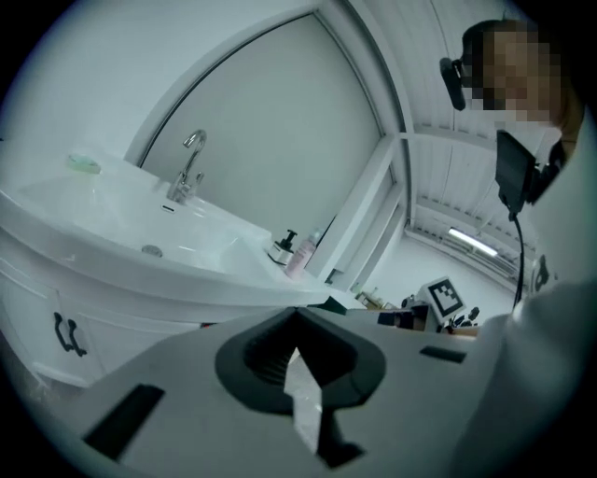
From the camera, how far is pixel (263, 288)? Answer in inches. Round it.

Looks like 10 in.

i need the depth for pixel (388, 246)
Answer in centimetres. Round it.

Pixel (388, 246) sits about 275 cm away.

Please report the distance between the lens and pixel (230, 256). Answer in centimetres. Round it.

51 cm, roughly.

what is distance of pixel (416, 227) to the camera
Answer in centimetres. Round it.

Pixel (416, 227) sits about 331 cm away.

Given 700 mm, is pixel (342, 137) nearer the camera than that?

no

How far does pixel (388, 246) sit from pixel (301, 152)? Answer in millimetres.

Looks like 2786 mm.

